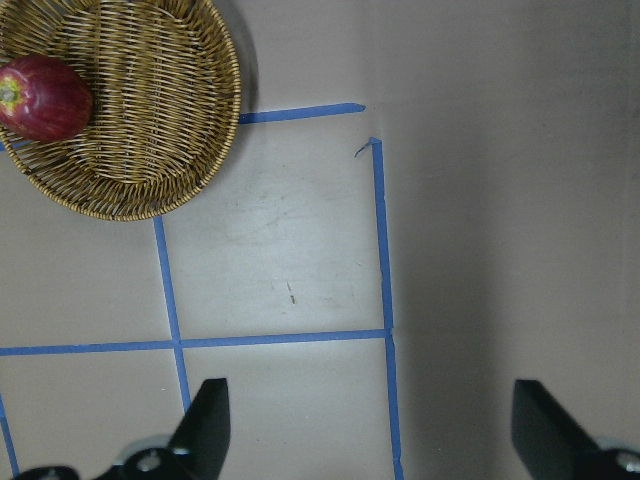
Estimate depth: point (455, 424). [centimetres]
50.5cm
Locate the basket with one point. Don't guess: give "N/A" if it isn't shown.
(150, 140)
